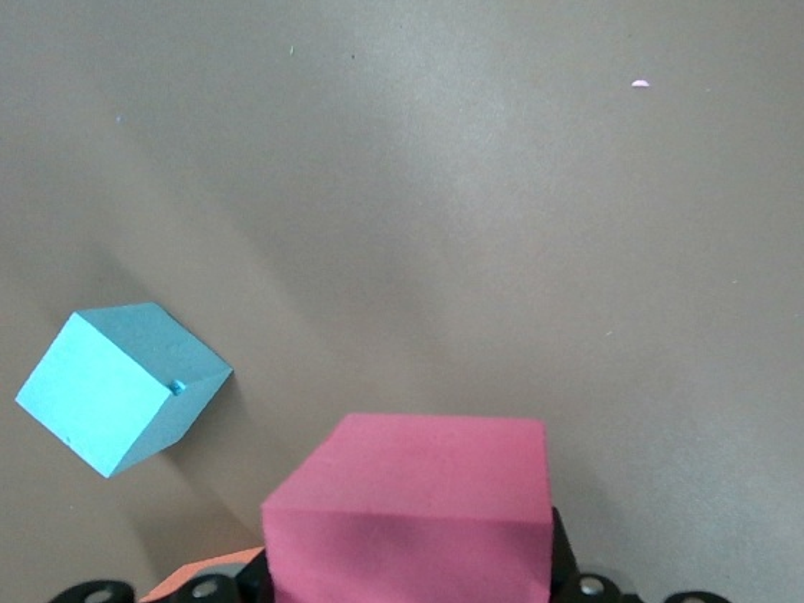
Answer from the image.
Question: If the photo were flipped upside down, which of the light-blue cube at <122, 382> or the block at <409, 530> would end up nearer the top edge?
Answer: the block

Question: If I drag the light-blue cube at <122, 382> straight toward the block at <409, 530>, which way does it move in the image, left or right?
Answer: right

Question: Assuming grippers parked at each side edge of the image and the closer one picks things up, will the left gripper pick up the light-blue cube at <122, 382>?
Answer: yes

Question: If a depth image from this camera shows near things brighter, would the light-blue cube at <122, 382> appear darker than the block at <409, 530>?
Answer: yes

